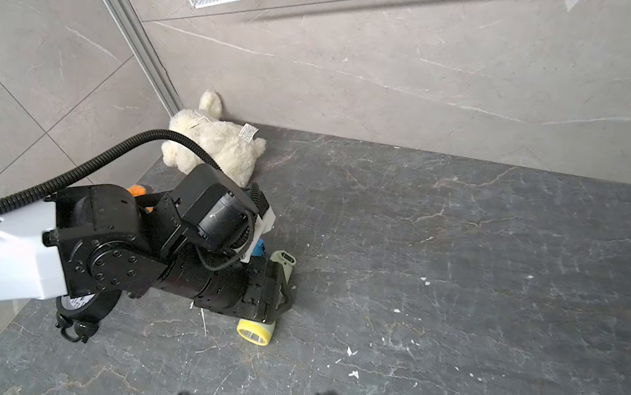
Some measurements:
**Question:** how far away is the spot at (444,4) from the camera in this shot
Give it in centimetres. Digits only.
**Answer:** 43.6

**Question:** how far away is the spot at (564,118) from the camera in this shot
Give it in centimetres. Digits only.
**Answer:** 46.5

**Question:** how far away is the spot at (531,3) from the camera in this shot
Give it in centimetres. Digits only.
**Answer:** 40.4

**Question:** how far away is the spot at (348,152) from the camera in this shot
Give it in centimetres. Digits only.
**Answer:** 61.8

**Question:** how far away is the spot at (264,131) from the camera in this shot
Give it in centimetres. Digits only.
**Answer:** 72.0

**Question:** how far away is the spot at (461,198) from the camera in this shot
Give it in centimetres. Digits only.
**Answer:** 50.9

